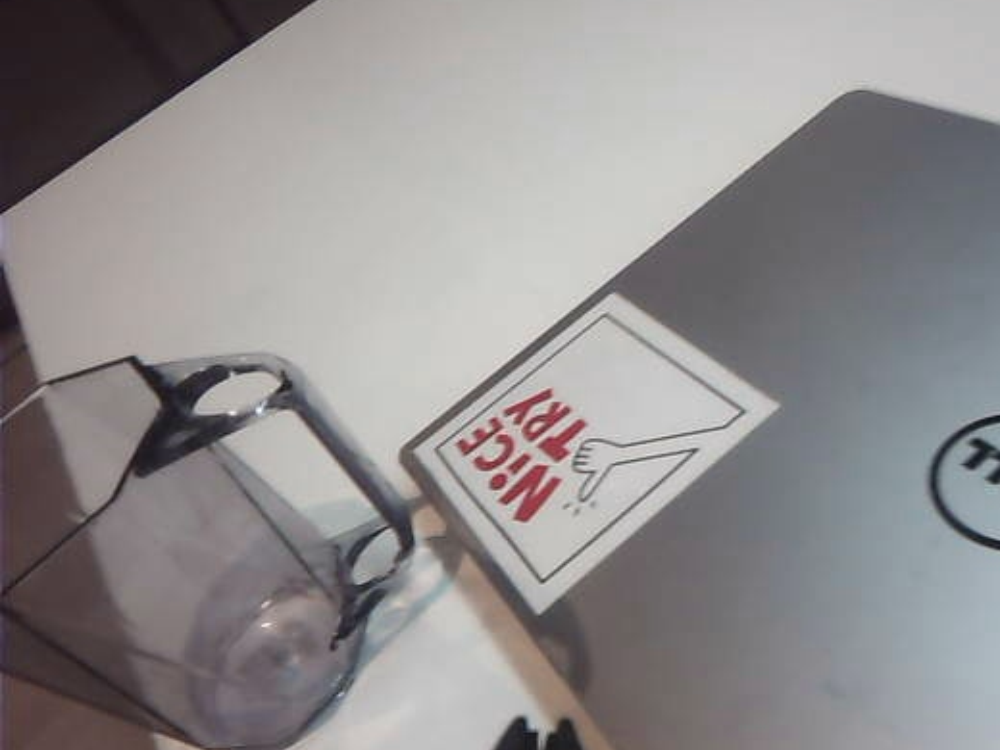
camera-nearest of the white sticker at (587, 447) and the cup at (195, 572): cup
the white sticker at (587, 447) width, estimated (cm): 9
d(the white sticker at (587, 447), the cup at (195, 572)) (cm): 11
